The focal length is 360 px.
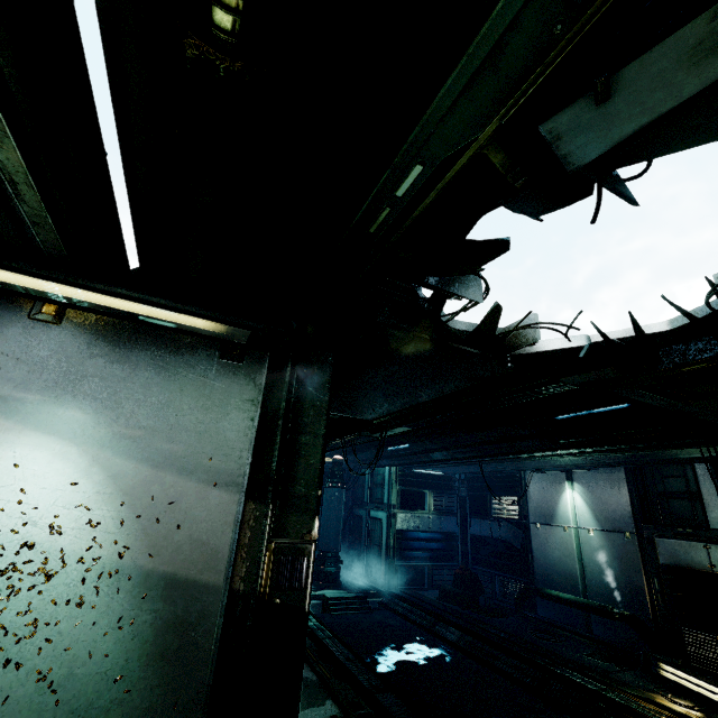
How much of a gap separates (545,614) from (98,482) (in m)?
13.8

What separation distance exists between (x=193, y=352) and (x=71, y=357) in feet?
2.02

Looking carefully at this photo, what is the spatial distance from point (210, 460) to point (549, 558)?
1303 cm

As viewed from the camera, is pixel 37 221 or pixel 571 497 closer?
pixel 37 221

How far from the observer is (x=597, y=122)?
4.47 ft

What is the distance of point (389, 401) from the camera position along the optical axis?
5496mm

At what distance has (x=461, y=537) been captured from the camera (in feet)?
48.0

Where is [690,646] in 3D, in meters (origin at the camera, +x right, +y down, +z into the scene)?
(7.46, 6.48, 8.08)

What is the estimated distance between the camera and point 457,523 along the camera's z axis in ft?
48.7

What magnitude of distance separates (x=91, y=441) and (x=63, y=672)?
102 centimetres

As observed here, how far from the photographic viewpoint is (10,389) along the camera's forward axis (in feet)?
6.00

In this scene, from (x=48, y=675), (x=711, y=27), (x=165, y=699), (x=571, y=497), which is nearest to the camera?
(x=711, y=27)

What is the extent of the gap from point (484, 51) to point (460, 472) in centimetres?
1543

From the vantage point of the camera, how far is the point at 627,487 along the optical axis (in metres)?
9.89

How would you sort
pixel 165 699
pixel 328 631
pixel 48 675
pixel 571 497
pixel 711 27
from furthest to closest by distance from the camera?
pixel 571 497 → pixel 328 631 → pixel 165 699 → pixel 48 675 → pixel 711 27

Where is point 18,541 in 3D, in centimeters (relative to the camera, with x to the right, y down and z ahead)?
(-159, 85, 167)

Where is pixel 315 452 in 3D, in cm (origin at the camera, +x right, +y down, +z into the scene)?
(-29, 63, 241)

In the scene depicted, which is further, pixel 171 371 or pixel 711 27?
pixel 171 371

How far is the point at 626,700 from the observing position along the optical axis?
6.36 meters

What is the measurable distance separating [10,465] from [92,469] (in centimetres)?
33

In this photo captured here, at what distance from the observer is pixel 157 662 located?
175cm

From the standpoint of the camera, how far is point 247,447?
2.23 metres

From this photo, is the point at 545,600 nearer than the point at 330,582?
Yes
